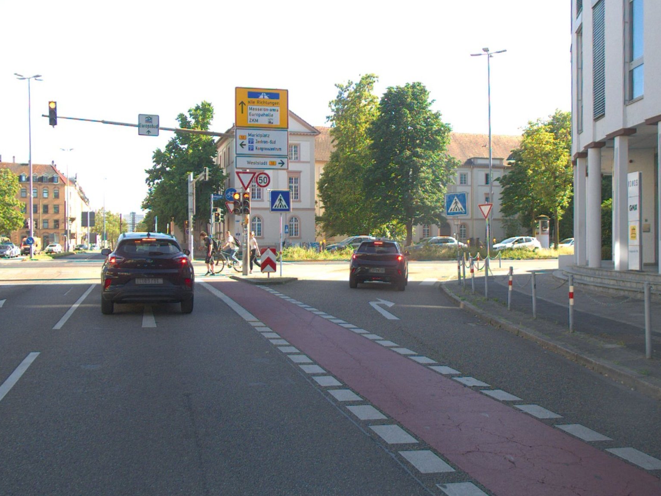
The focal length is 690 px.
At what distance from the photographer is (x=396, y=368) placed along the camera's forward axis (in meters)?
8.48

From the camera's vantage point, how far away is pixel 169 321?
1255 cm

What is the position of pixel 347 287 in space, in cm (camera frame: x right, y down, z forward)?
(55, 120, 2203)

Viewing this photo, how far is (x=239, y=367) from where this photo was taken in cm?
828

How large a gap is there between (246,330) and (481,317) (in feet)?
19.7

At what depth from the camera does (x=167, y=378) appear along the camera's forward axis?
760 cm

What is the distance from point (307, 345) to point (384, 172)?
59235 mm

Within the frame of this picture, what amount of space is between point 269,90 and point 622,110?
44.7 ft

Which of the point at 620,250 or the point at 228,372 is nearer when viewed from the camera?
the point at 228,372

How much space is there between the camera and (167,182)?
71523 millimetres

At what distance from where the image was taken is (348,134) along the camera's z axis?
7785 centimetres

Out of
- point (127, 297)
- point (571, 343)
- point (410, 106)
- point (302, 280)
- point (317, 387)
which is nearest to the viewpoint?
point (317, 387)

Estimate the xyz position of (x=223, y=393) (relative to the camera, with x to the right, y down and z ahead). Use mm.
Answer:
(-1061, 1383, 6954)

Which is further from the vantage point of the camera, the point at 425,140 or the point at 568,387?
the point at 425,140

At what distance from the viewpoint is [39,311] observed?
13.8 metres

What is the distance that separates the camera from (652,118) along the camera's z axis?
1678 centimetres

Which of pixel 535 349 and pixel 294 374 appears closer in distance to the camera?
pixel 294 374

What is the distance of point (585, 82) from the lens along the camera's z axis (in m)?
21.7

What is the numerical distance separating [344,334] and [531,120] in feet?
141

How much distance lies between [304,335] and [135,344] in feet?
8.82

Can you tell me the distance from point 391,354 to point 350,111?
6610 centimetres

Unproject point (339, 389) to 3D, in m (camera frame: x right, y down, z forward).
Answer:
(0.10, 1.39, 7.13)

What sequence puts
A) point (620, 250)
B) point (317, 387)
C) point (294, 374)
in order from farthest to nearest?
point (620, 250), point (294, 374), point (317, 387)
